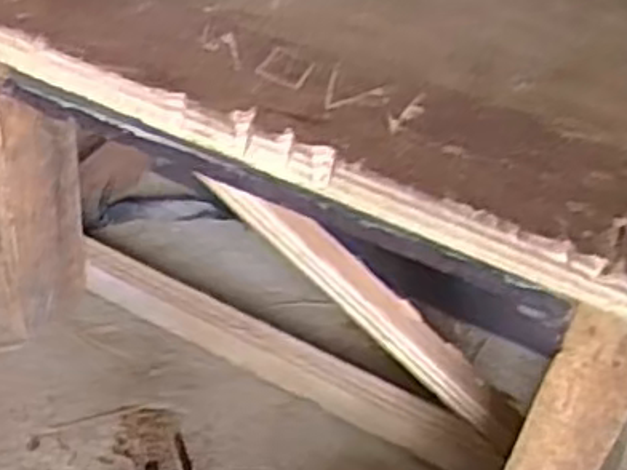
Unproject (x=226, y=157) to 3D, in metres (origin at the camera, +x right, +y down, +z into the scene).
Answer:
(-0.035, -0.031, 0.372)

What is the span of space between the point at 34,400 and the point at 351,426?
0.176 m

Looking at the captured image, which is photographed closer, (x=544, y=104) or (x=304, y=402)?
(x=544, y=104)

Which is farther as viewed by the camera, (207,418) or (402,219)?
(207,418)

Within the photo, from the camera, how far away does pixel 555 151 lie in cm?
36.3

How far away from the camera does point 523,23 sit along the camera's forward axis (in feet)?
1.405

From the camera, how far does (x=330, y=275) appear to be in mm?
459

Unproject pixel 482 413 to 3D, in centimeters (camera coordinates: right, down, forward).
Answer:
(8.3, 8.8, 46.8)

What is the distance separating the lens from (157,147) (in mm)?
391

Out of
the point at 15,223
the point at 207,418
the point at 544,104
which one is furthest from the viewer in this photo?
the point at 207,418

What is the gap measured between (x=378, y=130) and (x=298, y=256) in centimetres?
11.6

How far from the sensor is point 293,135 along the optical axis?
35.4 centimetres

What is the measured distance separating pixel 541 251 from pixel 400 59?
4.46 inches

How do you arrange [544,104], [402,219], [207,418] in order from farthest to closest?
[207,418]
[544,104]
[402,219]

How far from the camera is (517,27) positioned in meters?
0.425

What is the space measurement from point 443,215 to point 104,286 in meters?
0.285

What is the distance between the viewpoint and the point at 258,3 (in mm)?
420

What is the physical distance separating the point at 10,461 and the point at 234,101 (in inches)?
9.54

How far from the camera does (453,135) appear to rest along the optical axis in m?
0.363

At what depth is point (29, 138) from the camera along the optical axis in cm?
45.3

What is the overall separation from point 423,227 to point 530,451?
11.0cm

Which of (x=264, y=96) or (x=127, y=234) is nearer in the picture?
(x=264, y=96)

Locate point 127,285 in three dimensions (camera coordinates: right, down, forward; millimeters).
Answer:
(-112, 30, 558)
